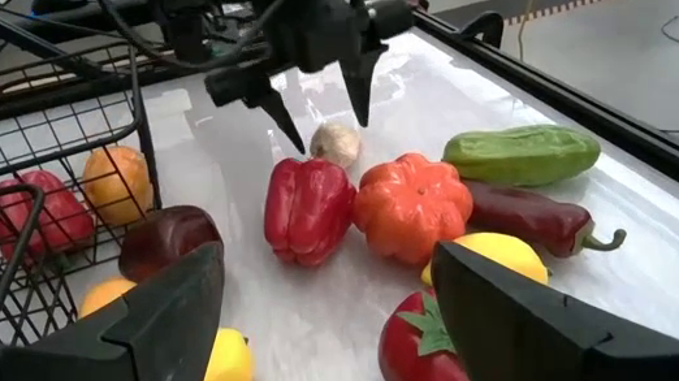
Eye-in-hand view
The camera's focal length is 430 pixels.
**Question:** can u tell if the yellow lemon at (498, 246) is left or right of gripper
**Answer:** right

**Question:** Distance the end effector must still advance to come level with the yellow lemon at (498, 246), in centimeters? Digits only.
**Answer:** 13.7

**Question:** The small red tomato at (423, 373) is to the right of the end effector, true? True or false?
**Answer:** True

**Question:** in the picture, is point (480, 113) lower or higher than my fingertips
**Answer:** Higher

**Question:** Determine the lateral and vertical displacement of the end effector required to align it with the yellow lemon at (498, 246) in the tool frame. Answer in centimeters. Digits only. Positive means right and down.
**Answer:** [11.9, 6.8]

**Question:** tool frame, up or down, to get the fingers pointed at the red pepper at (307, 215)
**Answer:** down

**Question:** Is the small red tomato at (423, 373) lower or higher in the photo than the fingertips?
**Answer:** Lower

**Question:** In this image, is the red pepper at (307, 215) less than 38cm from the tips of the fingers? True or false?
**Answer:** True

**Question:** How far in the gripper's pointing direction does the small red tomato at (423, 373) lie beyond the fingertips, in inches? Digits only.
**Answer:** 2.3

